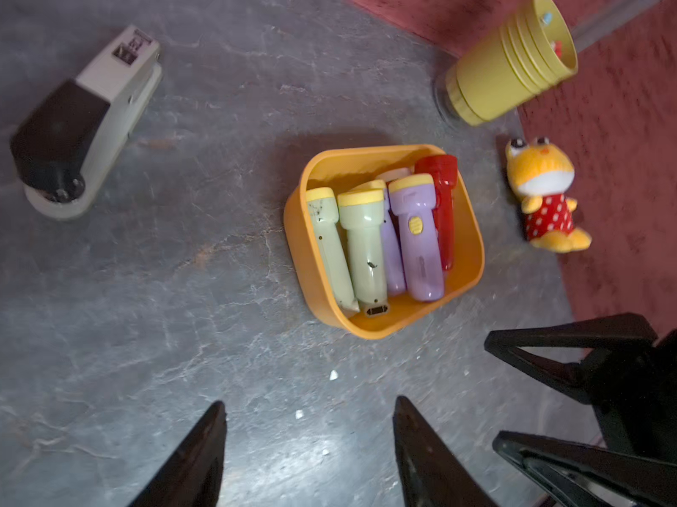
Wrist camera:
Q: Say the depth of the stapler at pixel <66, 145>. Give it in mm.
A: Looks like 167 millimetres.
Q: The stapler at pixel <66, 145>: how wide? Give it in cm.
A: Roughly 6 centimetres.
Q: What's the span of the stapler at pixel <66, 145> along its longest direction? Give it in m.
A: I make the stapler at pixel <66, 145> about 0.15 metres.
